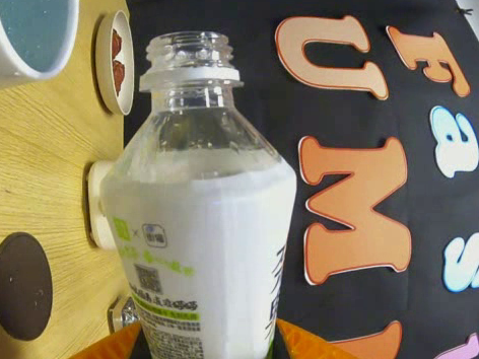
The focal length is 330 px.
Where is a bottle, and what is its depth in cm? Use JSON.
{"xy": [198, 186], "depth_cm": 7.9}
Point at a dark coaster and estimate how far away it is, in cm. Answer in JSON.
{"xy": [22, 272], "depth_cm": 20.1}
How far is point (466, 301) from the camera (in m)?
0.703
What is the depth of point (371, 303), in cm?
64.6
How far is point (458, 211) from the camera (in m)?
0.736
